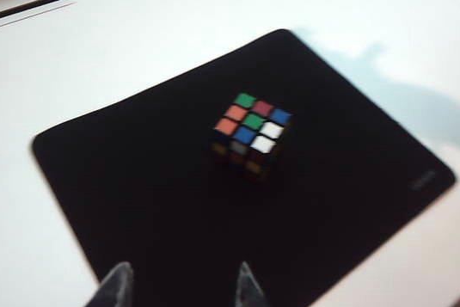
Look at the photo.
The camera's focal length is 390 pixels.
With the gripper as reference, the cube located at <251, 132> sits to the right.
From where the picture was taken, the cube located at <251, 132> is about 365 millimetres away.
